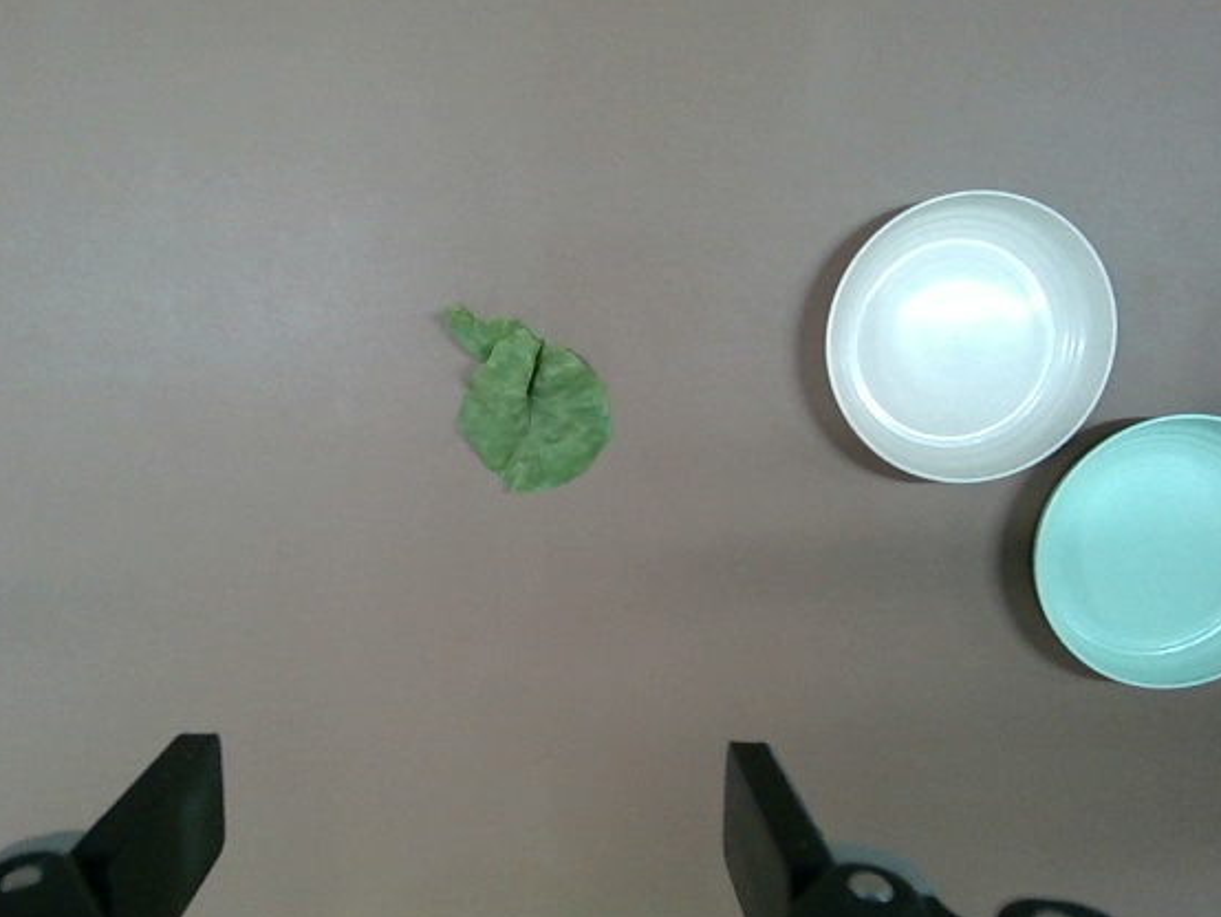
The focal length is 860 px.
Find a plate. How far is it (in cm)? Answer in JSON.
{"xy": [970, 329], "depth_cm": 59.6}
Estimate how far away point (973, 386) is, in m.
0.60
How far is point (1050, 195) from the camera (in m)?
0.59
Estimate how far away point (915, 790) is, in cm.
64.8
